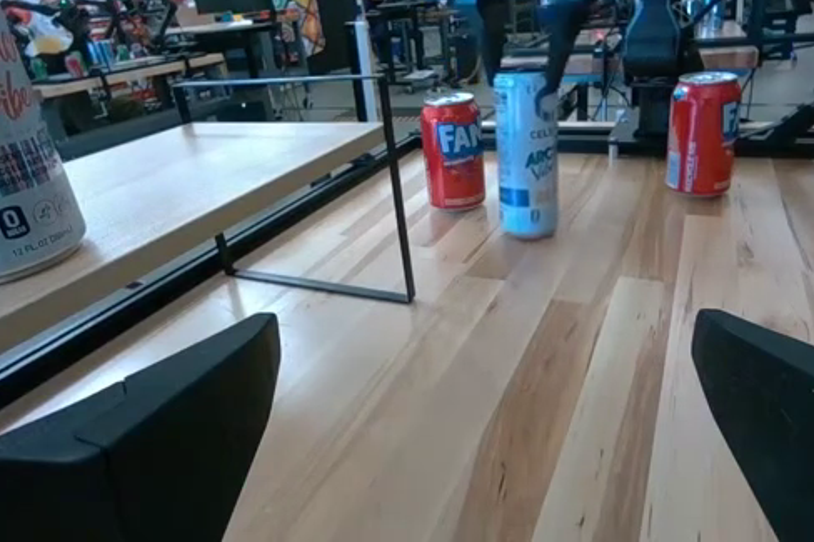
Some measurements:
**How far does the red can @ (454, 152) sit from the blue can @ (529, 154)? A rough figure will do.**
109 mm

**the red can @ (454, 152) how wide
A rough figure will do.**
61 mm

**Compute the depth of the red can @ (454, 152) in camera coordinates. A rough figure will do.**
577 mm

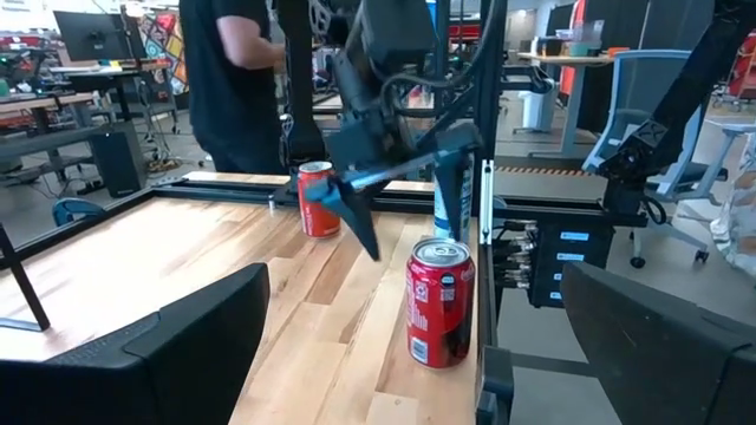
**the red canned beverage how wide
A rough figure will do.**
61 mm

**Compute the depth of the red canned beverage in camera coordinates. A rough figure will do.**
355 mm

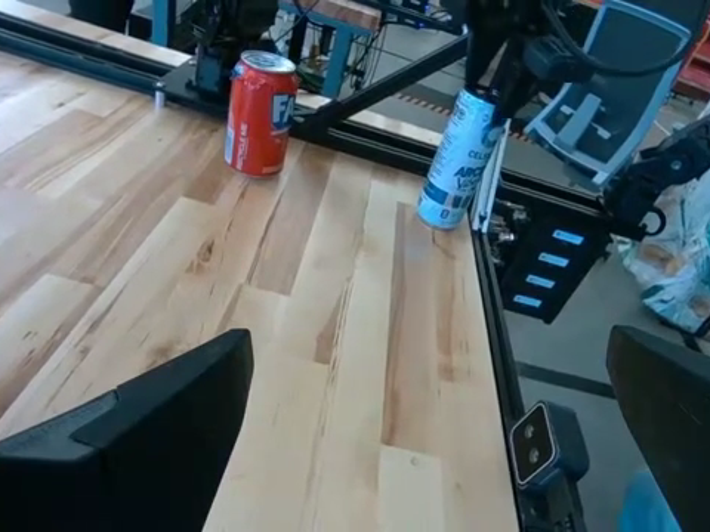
**Compute the depth of the slim white-and-blue can @ (459, 155) in camera coordinates. A rough figure will do.**
519 mm

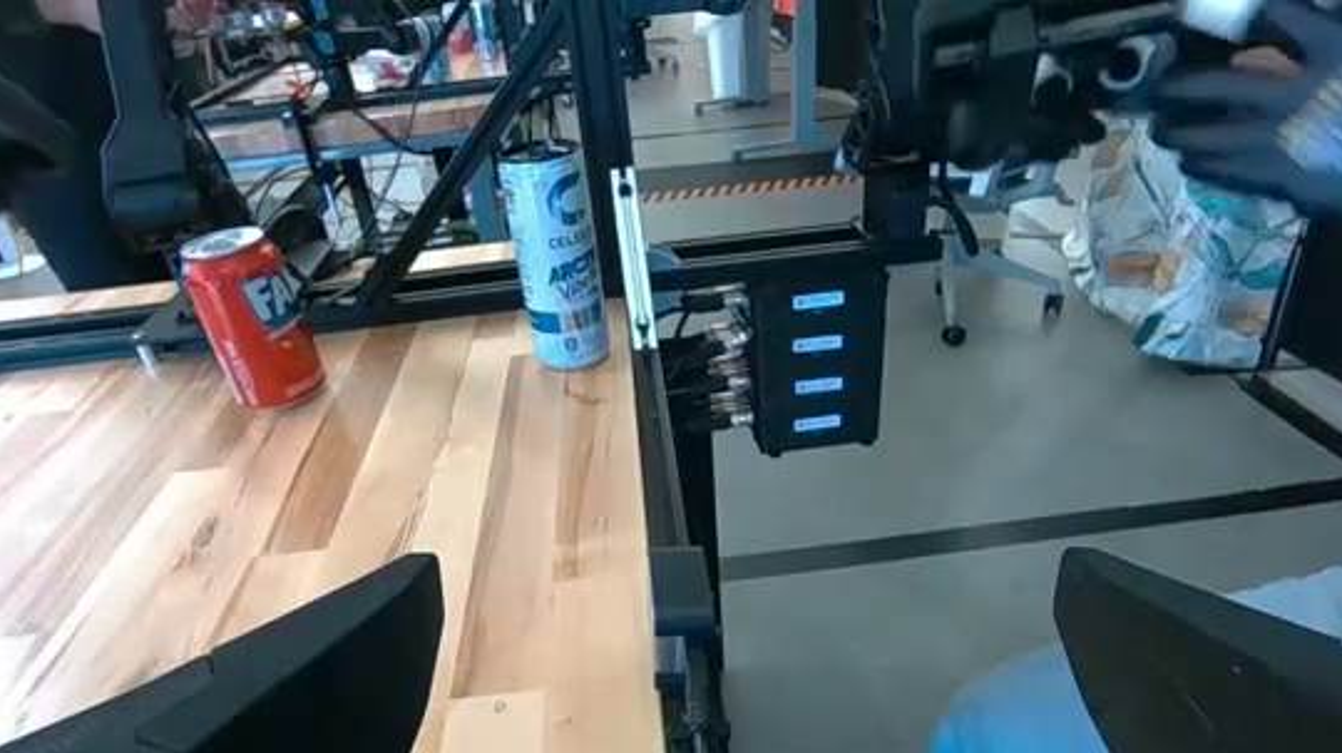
**Compute the depth of the pale can in camera coordinates. A rough figure will do.**
560 mm

